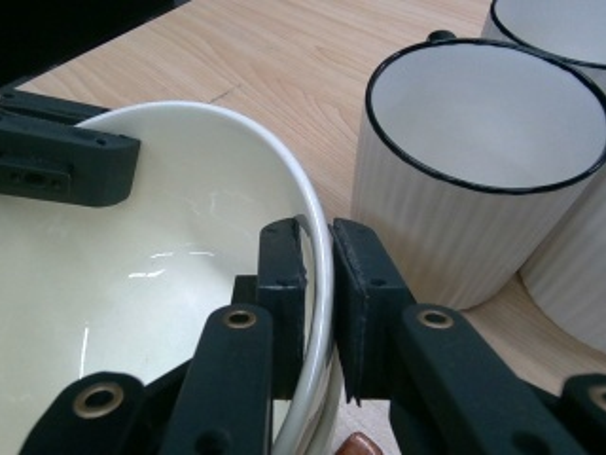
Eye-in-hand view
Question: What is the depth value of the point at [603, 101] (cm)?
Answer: around 15.3 cm

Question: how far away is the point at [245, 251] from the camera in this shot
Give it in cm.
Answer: around 14.8 cm

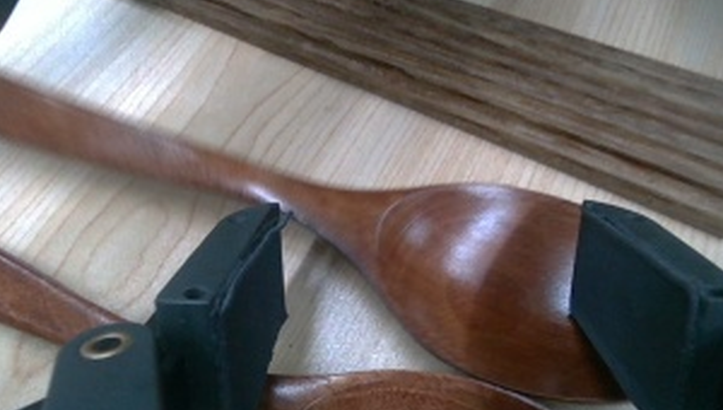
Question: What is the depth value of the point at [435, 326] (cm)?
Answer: around 9.0 cm

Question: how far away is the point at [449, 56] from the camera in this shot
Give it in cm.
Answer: around 14.0 cm

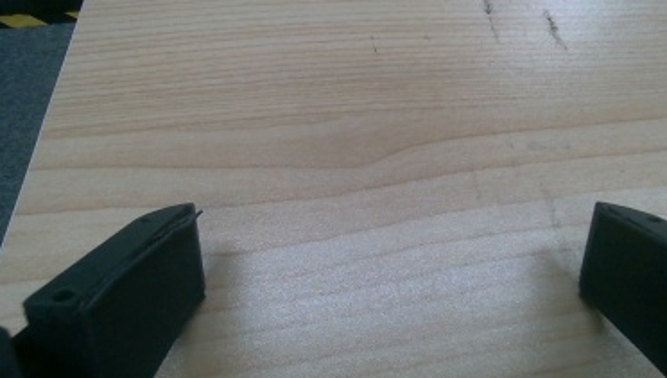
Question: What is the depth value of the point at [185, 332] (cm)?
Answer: around 9.9 cm

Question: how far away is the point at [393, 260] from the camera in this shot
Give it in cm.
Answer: around 10.5 cm

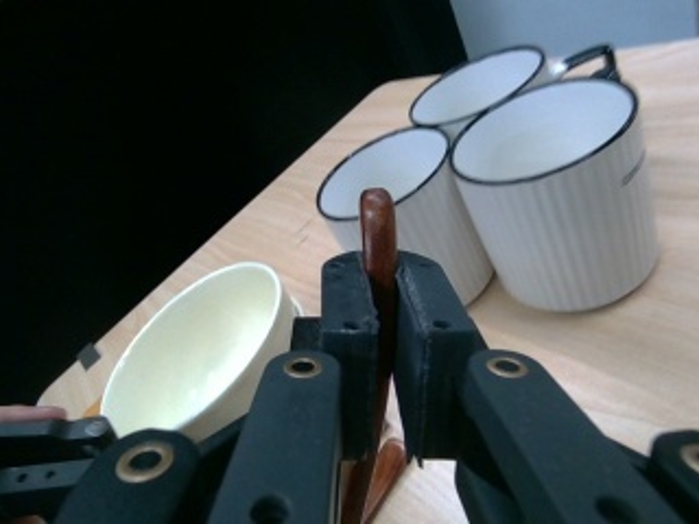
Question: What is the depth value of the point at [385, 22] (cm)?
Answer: around 152.8 cm

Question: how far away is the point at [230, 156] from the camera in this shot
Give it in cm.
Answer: around 142.1 cm

